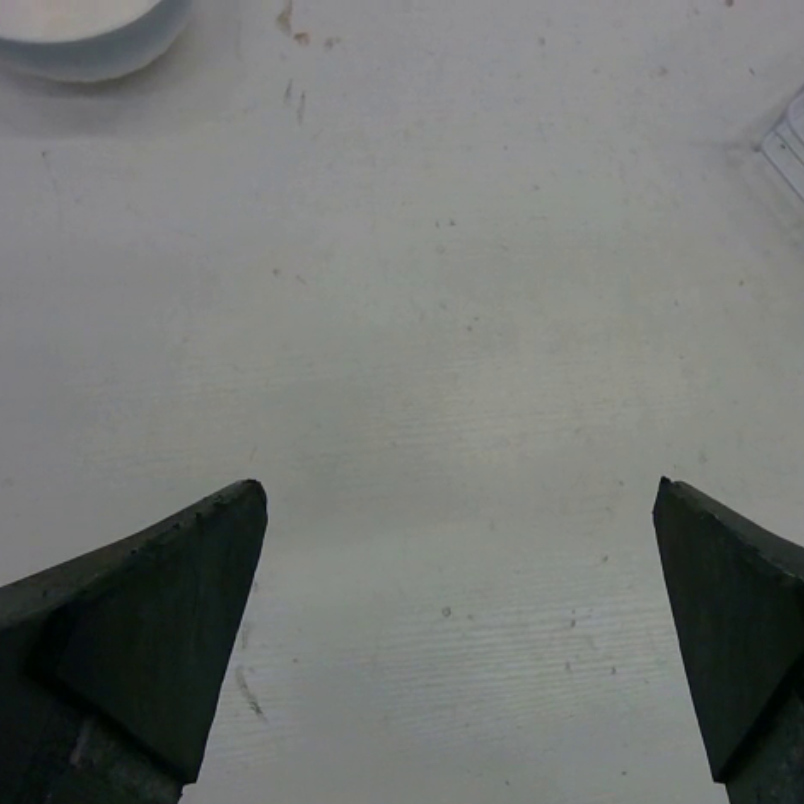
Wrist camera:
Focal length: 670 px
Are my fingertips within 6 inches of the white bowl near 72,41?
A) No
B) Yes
A)
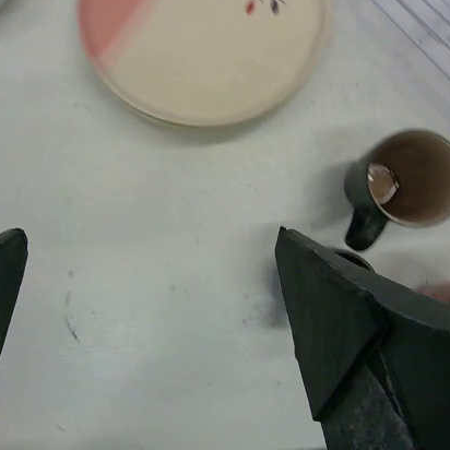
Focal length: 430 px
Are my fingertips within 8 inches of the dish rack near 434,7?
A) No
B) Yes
A)
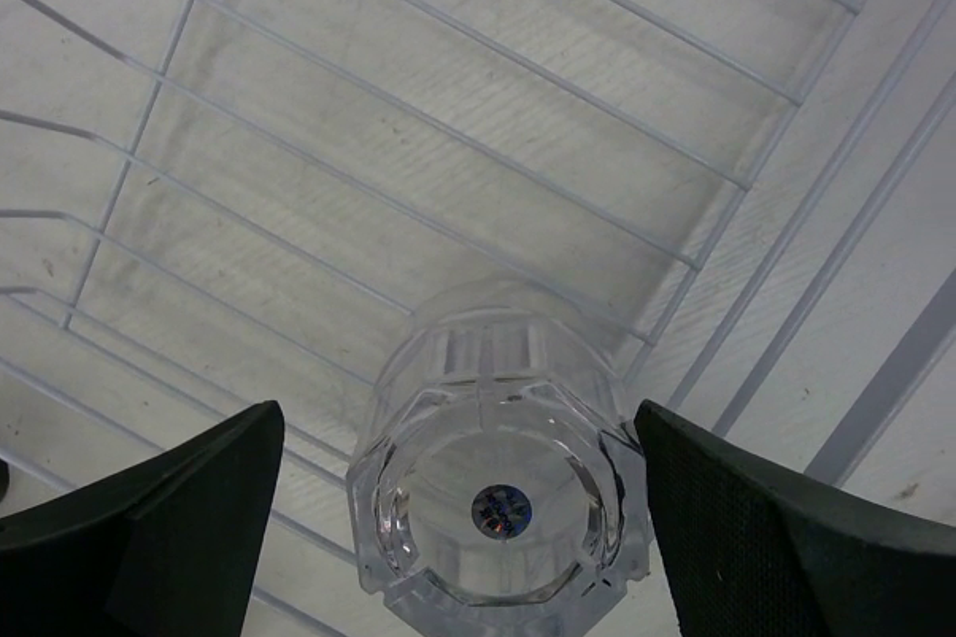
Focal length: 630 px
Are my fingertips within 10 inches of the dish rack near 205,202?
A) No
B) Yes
B)
